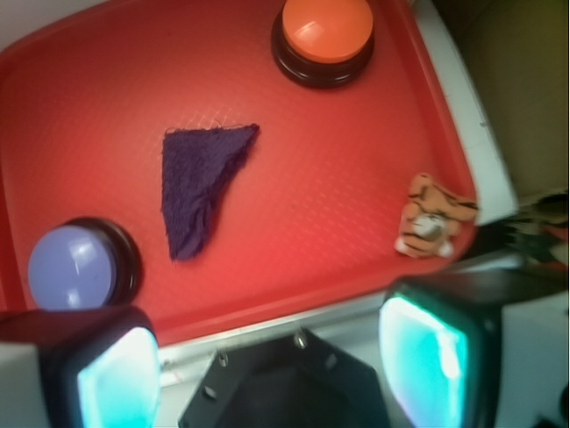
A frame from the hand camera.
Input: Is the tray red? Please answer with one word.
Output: Yes
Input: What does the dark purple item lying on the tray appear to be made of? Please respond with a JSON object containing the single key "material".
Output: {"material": "fabric"}
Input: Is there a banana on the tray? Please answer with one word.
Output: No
Input: Is the separation between point 58,94 and the camera under 50 cm? (Y/N)
Output: Y
Input: Please give distance of the tiger near 433,218 from point 551,198.
Output: 11.0 cm
